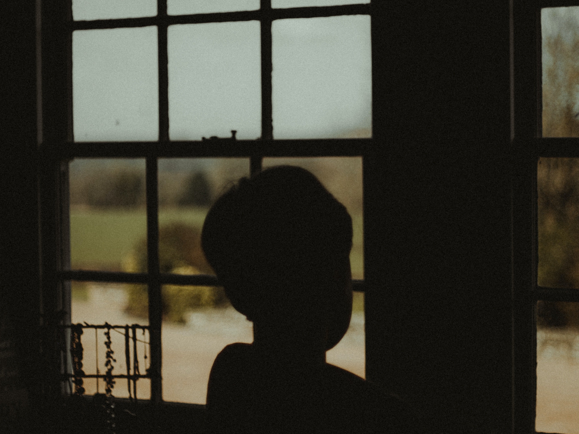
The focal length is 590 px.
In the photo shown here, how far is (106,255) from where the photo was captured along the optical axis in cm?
206

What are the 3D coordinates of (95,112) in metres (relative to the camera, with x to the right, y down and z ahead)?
(-0.66, -0.36, 2.02)

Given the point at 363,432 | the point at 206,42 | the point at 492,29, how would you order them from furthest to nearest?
the point at 206,42, the point at 492,29, the point at 363,432

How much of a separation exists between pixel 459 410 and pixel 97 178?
1365 millimetres

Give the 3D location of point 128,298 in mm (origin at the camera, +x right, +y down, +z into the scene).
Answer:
(-533, 268, 1993)

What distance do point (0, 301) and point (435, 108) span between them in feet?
4.89

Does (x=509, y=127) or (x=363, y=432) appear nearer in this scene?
(x=363, y=432)

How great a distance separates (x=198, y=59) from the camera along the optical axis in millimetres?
1894

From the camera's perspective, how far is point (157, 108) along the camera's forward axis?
1.94 m

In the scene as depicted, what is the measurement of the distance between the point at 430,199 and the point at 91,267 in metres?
1.17

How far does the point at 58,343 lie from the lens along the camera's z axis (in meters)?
1.96

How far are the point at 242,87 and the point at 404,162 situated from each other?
0.58 m

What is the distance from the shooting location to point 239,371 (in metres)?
0.91

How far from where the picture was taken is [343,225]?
0.80m

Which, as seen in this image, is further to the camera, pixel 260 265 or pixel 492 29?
pixel 492 29

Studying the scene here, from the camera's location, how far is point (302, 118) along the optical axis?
5.92 feet

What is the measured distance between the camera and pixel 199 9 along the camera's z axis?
6.19 feet

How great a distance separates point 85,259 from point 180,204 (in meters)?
0.42

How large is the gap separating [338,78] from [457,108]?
38cm

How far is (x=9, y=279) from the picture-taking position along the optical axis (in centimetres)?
205

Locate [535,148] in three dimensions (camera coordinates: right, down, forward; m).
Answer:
(0.67, -0.19, 1.58)

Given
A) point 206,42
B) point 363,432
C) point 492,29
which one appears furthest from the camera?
point 206,42

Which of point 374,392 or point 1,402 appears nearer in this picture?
point 374,392
